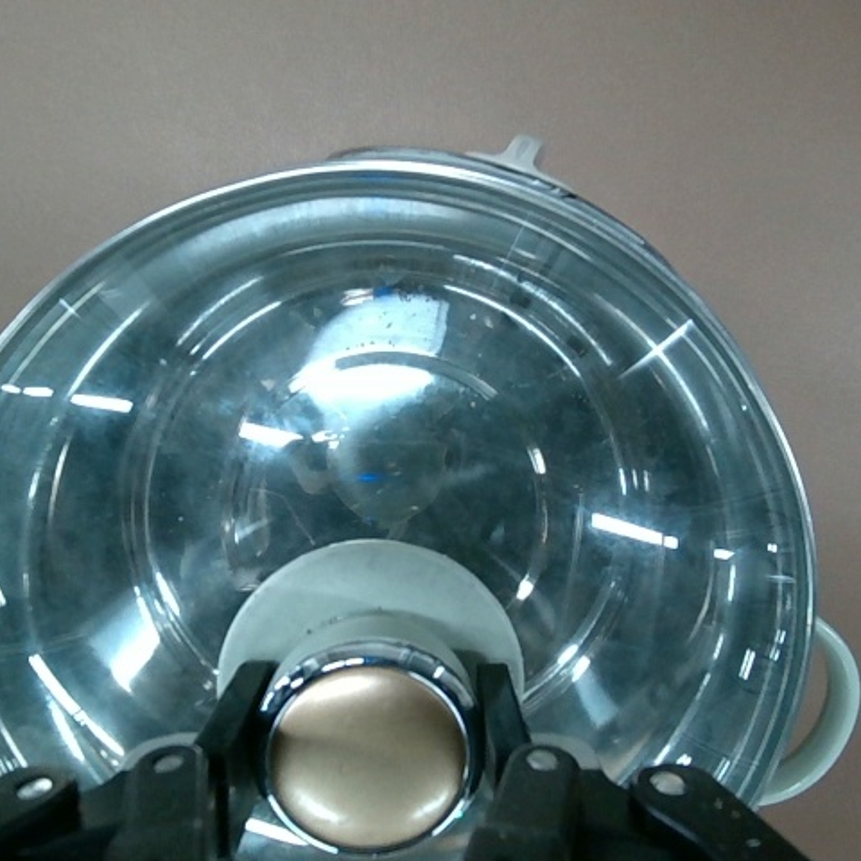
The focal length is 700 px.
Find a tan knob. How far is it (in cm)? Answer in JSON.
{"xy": [368, 743], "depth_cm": 12.9}
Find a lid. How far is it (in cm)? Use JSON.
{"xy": [417, 348], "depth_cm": 18.8}
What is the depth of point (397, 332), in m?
0.187
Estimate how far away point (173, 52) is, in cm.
28.9
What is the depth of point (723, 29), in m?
0.296
